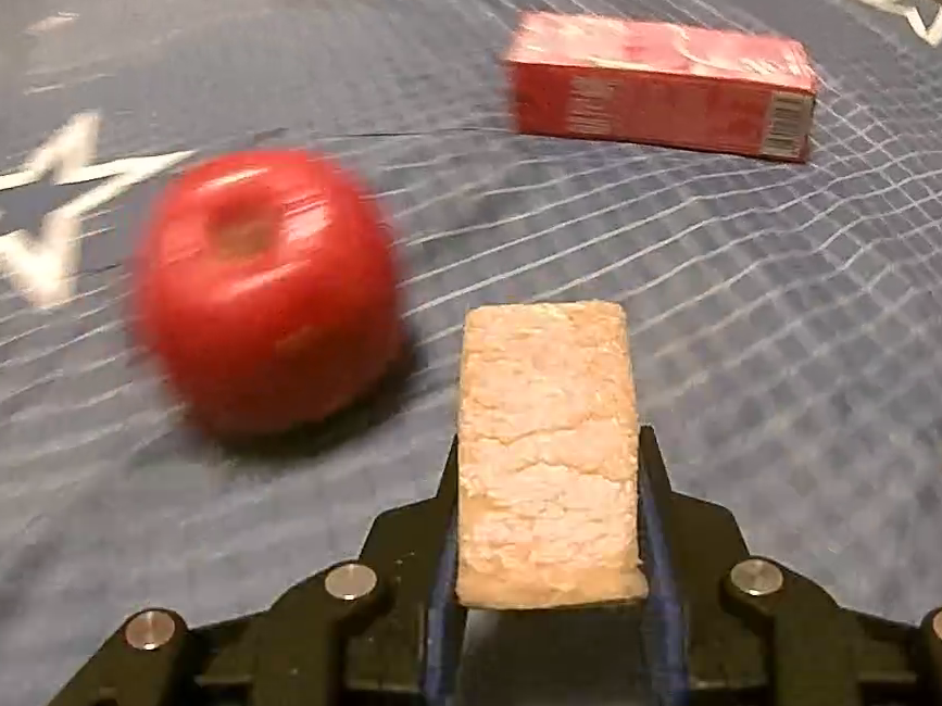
### Which object has the smaller footprint in reality, the tan sponge block @ column 548, row 448 or the red carton @ column 660, row 100?
Options: the tan sponge block | the red carton
the tan sponge block

### Camera stays still; the red apple moves. Right or left to be horizontally centred?
Options: right | left
right

### Which side of the image would the red apple move toward on its way to the red carton @ column 660, row 100, the left or the right?
Options: left | right
right

### Given the red carton @ column 660, row 100, is the tan sponge block @ column 548, row 448 down or up from it in the picture?
Options: down | up
down

### Which way across the photo must the tan sponge block @ column 548, row 448 be dragged so that it reaches the red apple? Answer right or left.
Options: right | left
left

